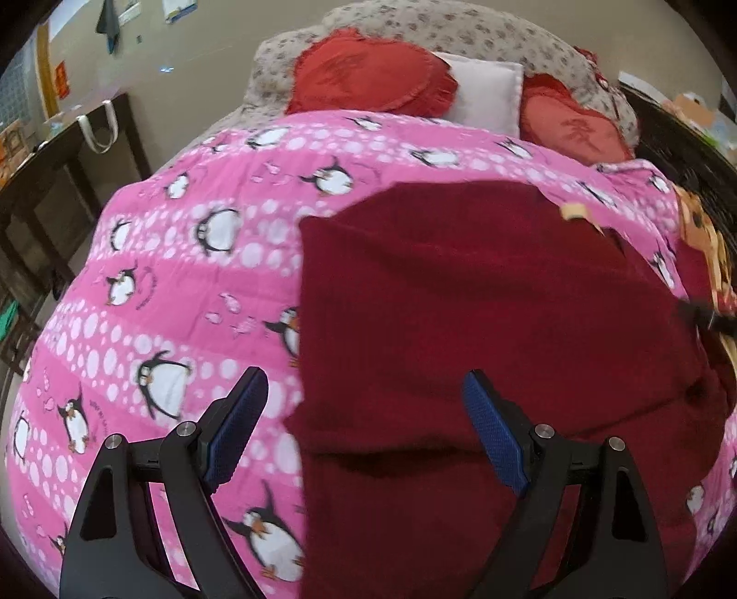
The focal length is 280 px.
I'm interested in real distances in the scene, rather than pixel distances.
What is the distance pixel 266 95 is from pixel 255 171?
70.3 cm

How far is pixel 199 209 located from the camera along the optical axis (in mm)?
233

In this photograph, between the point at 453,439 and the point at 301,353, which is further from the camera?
the point at 301,353

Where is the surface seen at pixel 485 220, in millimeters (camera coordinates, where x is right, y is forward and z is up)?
(88, 187, 59)

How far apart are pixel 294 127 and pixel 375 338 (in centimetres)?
26.5

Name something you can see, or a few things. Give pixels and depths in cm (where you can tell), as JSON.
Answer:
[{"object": "orange patterned cloth", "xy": [705, 240]}, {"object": "dark red knitted garment", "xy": [461, 300], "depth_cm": 16.8}, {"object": "white pillow", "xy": [488, 88], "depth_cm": 50.0}, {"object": "pink penguin bedspread", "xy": [184, 277], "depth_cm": 21.0}, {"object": "dark wooden table", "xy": [69, 161]}, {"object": "tan label", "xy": [574, 212], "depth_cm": 17.9}]

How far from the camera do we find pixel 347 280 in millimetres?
175

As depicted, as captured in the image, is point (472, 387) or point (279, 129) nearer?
point (472, 387)

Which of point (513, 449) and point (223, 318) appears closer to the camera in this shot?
point (513, 449)

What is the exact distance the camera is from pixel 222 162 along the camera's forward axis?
0.259 m

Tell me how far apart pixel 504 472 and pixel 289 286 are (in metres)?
0.181

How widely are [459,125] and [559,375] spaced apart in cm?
34.3

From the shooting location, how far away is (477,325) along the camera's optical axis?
0.160 metres

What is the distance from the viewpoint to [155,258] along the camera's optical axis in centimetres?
21.9

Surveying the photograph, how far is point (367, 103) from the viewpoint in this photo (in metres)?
0.493

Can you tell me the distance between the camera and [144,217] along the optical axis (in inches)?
9.65

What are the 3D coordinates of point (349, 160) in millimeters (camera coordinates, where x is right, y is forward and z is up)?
(-15, 246, 135)

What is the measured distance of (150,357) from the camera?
0.559 feet
